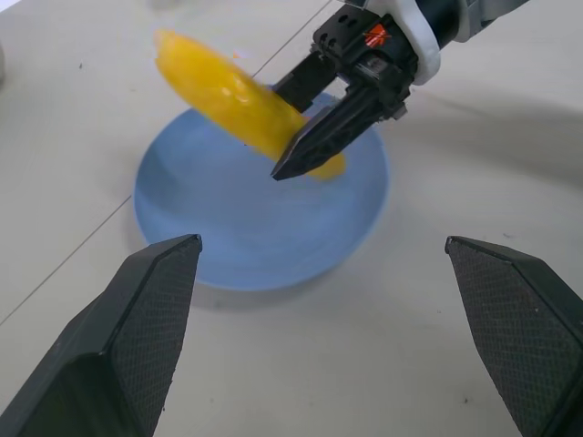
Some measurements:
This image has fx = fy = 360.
Q: how long the banana is, in mm? No need to be exact. Use a full sentence.
A: The estimate for the length of the banana is 89 mm.
Q: Grasp planning: width of the banana, in mm? No need to be exact. Use a full sentence.
A: Side to side, the width of the banana is about 32 mm.
Q: Report the depth value at the light-blue plate. (Unit: mm) No need to be exact. Use a full sentence.
A: The light-blue plate sits 256 mm from the camera.
